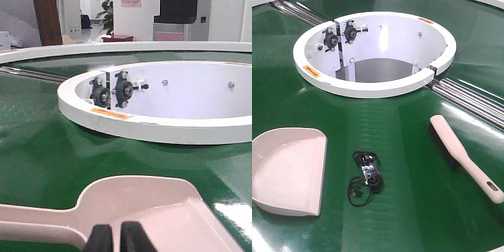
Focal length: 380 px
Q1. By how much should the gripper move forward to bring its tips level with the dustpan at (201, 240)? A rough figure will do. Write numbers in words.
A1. twenty-three centimetres

